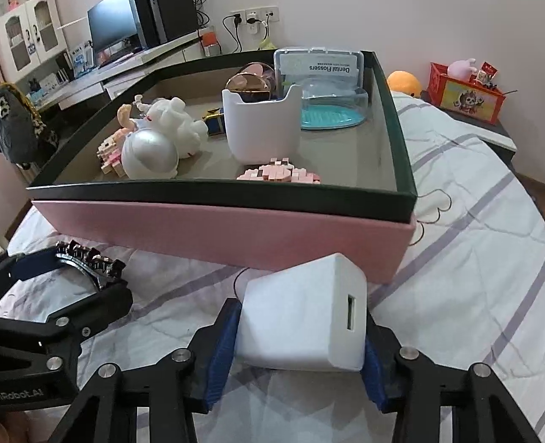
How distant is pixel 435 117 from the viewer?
222 millimetres

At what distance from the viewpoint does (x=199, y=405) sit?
0.058m

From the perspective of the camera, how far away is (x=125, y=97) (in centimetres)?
25.2

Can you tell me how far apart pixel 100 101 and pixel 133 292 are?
2.046 m

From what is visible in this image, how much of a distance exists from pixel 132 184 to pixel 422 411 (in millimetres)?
141

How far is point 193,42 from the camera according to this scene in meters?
1.024

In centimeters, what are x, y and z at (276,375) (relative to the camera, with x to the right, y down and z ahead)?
(0.1, 6.7, 10.0)

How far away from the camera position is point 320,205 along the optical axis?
0.308 feet

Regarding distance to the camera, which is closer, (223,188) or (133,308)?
(223,188)

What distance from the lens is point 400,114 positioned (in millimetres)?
228

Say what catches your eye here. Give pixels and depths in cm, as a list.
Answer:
- red box [466,94]: 76.2 cm
- white charger block [297,314]: 8.4 cm
- white cup holder [259,127]: 16.2 cm

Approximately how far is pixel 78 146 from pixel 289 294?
10.07 inches

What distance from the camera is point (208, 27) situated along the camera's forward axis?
1.068m

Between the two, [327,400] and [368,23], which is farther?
[368,23]

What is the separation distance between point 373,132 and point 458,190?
0.087 meters

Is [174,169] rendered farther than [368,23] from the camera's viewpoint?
No

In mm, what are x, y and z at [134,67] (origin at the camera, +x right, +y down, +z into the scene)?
(-579, -642, 831)

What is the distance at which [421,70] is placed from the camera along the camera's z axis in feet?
3.081
